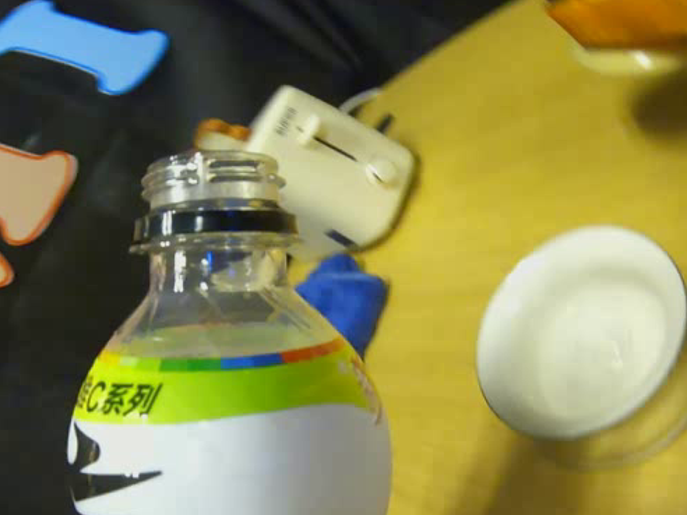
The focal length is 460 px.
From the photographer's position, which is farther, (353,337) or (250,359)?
(353,337)

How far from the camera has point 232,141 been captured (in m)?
0.43

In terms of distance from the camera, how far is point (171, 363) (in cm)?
6.5

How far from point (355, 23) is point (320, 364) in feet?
2.70

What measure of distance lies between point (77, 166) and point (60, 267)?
15.5 cm

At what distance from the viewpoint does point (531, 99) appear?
1.147ft

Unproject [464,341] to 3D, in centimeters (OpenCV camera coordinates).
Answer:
(7.7, 5.6, 26.9)

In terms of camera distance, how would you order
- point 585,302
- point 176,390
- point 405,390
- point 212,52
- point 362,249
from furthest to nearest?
point 212,52
point 362,249
point 405,390
point 585,302
point 176,390

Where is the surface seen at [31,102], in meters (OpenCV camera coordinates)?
(-0.403, -0.271, 0.478)

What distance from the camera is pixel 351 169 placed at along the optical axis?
39.3 centimetres

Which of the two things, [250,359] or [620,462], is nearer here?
[250,359]

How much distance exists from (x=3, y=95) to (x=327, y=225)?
499 mm

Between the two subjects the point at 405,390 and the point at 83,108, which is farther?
the point at 83,108

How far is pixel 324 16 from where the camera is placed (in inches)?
27.99

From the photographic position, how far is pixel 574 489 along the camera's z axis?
149mm

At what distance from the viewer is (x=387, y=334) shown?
1.095ft

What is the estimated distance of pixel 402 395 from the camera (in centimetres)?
27.9

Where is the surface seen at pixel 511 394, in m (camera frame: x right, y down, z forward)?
(0.082, 0.068, 0.192)

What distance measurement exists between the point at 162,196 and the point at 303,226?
349mm

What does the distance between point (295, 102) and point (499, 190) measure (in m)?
0.19

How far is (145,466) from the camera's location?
5.6cm

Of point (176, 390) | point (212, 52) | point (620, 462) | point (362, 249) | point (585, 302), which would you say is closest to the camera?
point (176, 390)

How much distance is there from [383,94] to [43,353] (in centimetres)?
65.6
